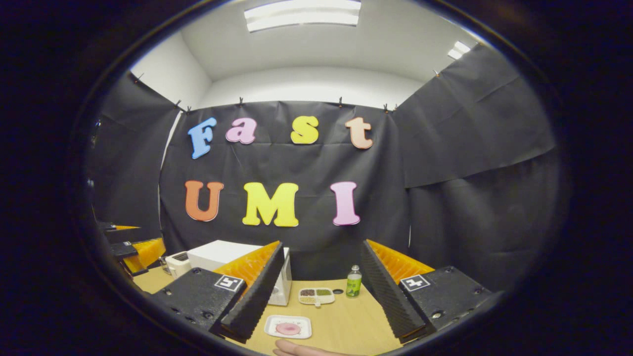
[INFO] pixel of the divided snack tray: (x=316, y=295)
[INFO] sensor-to-point at (x=364, y=92) distance: 160.5 cm
[INFO] dist the point at (x=205, y=147) to the point at (x=202, y=119): 34.7 cm
